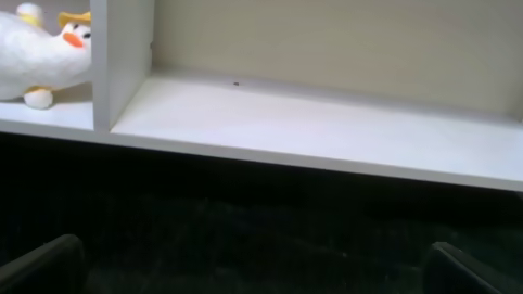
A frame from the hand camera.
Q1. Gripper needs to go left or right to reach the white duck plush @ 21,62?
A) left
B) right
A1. A

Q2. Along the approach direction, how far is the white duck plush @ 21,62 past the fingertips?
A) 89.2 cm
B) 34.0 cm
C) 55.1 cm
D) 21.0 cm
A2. D

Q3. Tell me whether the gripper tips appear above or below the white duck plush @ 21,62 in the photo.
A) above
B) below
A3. B

